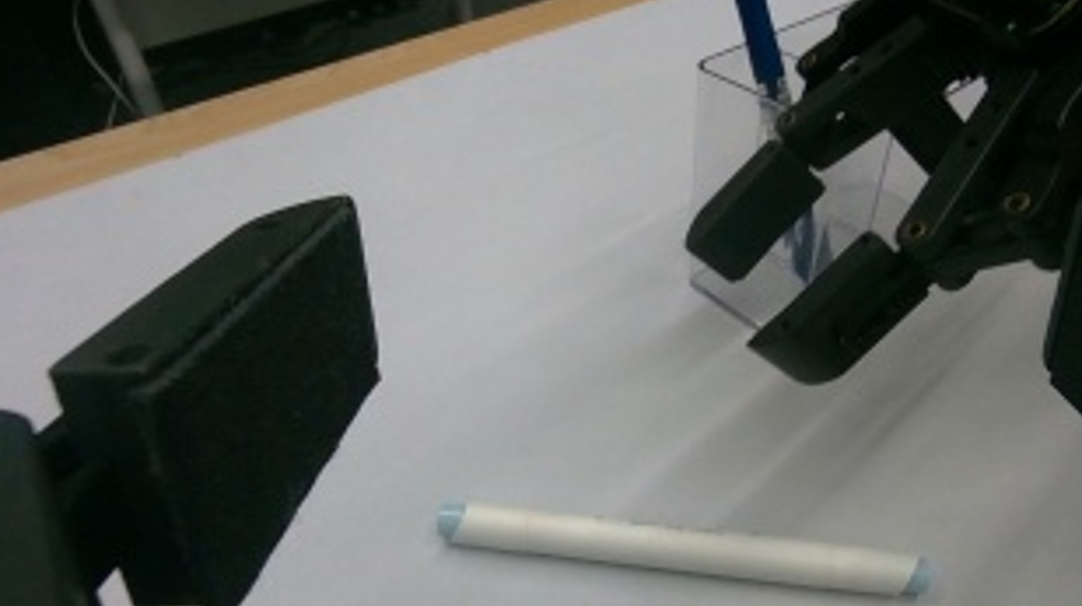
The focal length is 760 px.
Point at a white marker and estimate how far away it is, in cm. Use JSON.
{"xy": [512, 530], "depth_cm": 23.1}
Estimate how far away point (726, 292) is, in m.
0.321
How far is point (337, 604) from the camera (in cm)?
22.3
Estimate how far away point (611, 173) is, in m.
0.406
